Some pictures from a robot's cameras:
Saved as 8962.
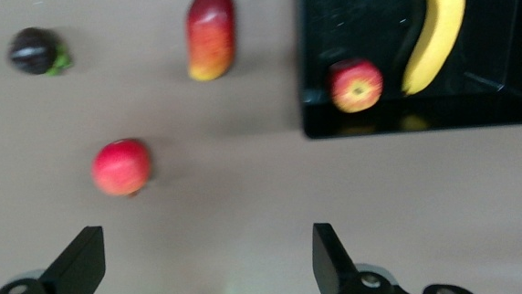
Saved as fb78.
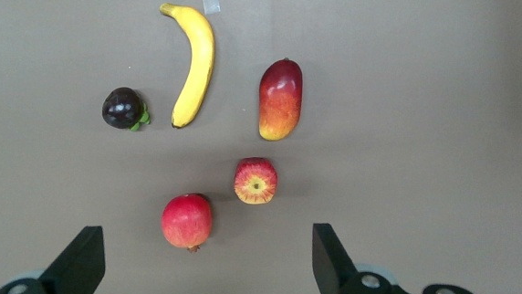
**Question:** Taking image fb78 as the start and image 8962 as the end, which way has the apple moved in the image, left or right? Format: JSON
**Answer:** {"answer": "right"}

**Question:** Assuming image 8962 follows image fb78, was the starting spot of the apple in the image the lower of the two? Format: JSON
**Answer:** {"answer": "yes"}

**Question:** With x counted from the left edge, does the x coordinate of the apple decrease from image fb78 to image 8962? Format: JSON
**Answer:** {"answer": "no"}

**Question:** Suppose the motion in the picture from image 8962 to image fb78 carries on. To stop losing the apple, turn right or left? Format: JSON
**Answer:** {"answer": "left"}

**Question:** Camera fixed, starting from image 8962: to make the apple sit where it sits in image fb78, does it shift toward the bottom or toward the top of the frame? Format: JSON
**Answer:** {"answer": "toward the bottom"}

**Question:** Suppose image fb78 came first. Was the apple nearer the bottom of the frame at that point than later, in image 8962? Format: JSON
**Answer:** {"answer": "yes"}

